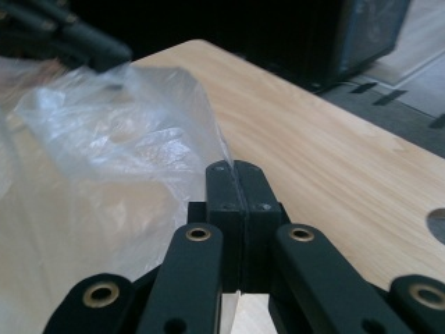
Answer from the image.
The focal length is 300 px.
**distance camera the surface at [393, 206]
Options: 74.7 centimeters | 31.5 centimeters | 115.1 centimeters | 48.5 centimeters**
31.5 centimeters

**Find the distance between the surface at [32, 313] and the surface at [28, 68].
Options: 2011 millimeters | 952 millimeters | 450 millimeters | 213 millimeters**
213 millimeters

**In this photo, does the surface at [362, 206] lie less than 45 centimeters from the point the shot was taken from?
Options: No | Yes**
Yes

